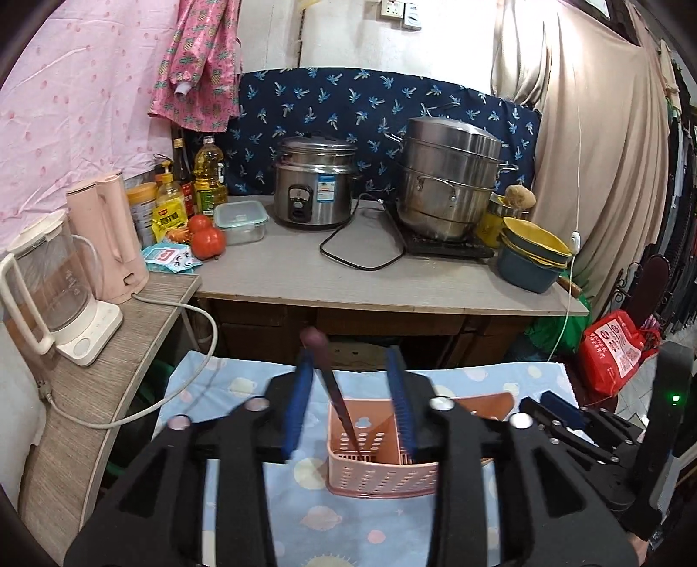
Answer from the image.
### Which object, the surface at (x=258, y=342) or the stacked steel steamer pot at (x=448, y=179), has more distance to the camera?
surface at (x=258, y=342)

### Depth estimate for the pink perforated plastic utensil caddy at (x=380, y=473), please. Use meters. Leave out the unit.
0.19

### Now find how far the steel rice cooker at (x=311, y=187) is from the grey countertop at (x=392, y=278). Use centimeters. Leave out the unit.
33

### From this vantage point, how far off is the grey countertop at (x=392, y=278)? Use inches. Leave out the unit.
24

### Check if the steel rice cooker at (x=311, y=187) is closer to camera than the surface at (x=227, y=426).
Nope.

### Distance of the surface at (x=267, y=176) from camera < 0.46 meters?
Nope.

